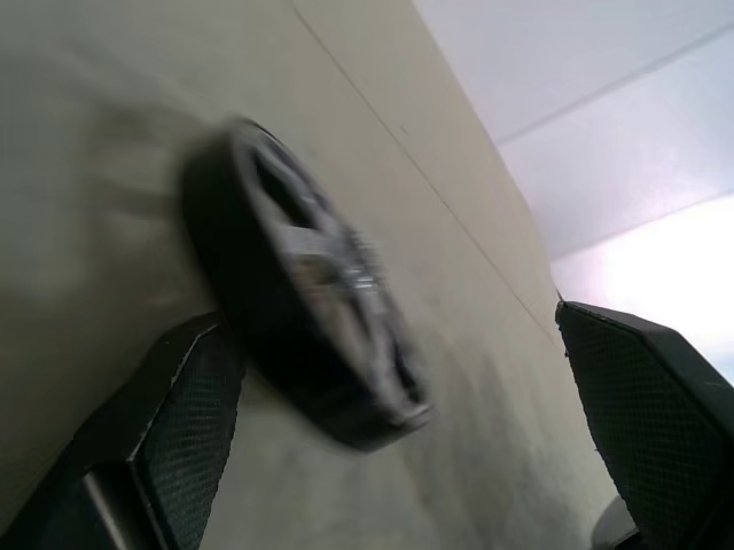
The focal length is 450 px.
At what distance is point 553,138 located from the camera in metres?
0.77

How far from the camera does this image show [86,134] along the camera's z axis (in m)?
0.09

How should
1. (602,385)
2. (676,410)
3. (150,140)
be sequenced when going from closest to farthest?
(676,410) → (602,385) → (150,140)

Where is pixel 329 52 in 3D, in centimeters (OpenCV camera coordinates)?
(-2.2, -11.9, 23.9)

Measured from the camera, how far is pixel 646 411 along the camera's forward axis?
71mm

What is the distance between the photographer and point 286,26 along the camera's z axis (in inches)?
8.04

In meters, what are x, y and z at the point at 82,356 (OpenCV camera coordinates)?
(-0.049, 0.014, 0.075)

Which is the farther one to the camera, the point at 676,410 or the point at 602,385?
the point at 602,385

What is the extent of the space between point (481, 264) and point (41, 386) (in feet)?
1.06

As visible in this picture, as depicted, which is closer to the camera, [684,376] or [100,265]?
[684,376]

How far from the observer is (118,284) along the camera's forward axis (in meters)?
0.09

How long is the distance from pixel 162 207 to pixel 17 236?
31 millimetres

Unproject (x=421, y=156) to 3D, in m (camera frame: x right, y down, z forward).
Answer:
(0.036, -0.085, 0.322)

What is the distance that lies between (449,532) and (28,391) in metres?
0.14

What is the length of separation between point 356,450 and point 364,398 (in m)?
0.03

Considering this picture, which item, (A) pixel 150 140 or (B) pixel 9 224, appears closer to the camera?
(B) pixel 9 224

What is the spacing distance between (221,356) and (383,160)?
0.19 meters

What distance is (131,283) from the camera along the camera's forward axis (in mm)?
89

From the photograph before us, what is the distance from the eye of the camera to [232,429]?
86 millimetres

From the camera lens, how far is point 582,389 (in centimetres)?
9.3

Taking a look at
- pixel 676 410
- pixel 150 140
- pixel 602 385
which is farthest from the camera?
pixel 150 140

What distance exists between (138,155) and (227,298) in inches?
1.61

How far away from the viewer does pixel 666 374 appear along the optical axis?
6.6 cm
